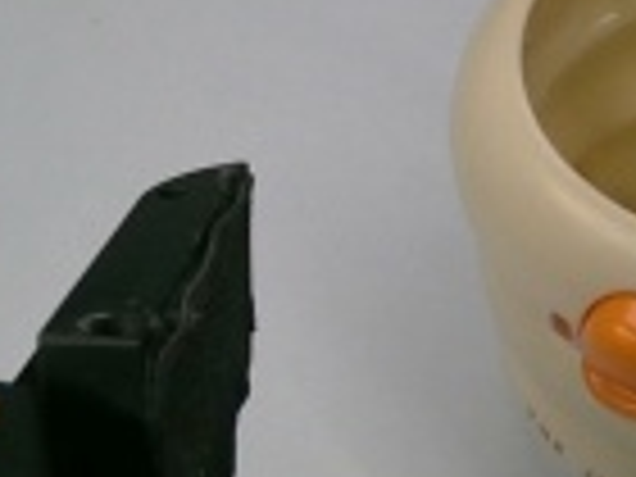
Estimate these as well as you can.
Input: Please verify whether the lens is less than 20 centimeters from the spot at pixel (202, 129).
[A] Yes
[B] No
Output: [B]
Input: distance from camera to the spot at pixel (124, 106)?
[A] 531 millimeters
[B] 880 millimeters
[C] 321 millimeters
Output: [C]
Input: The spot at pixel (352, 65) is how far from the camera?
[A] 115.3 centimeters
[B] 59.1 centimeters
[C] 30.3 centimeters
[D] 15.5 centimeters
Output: [C]
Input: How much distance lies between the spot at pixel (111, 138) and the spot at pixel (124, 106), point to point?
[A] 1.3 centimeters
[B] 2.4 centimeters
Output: [A]
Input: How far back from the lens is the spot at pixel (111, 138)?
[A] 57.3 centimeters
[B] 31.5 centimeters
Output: [B]
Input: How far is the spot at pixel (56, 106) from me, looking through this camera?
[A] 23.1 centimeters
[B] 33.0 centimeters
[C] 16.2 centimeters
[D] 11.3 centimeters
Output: [B]
